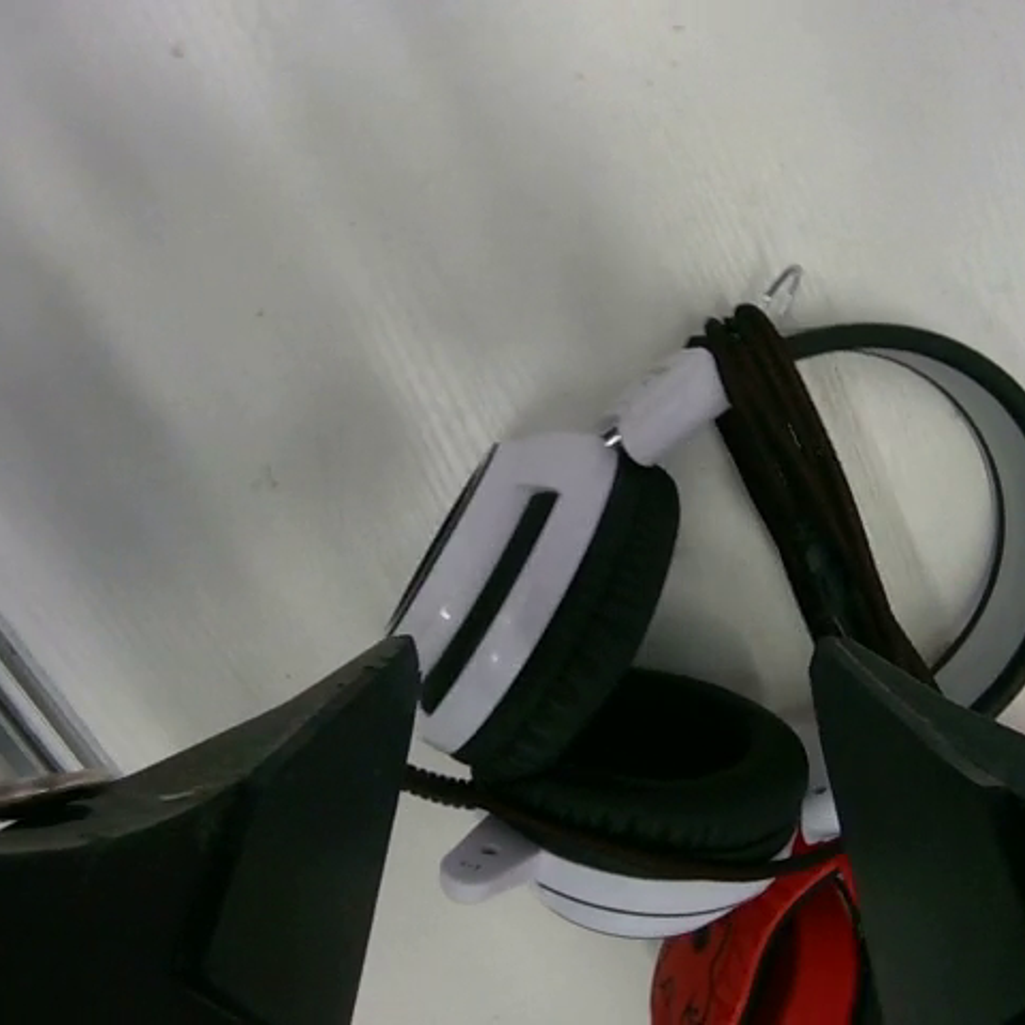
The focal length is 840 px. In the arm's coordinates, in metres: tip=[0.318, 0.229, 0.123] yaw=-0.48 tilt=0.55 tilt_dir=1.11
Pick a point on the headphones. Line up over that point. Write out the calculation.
Headphones: pixel (524, 609)
Going straight down, the gripper lands at: (616, 558)
Gap right in the picture ≈ -0.021 m
Gap up in the picture ≈ -0.010 m
Picture right, in the arm's axes = (cos(yaw), sin(yaw)) = (cos(-0.48), sin(-0.48)) = (0.887, -0.462)
Picture up, in the arm's axes = (-sin(yaw), cos(yaw)) = (0.462, 0.887)
Move = gap right × picture right + gap up × picture up = -0.021 × (0.887, -0.462) + (-0.010) × (0.462, 0.887) = (-0.023, 0.001) m
Goal = tip + move = (0.318, 0.229) + (-0.023, 0.001) = (0.295, 0.230) m
Length of the move = √((-0.023)² + 0.001²) = 0.023 m
Lined up already (within 0.02 m)? 0.023 ≥ 0.02, so no
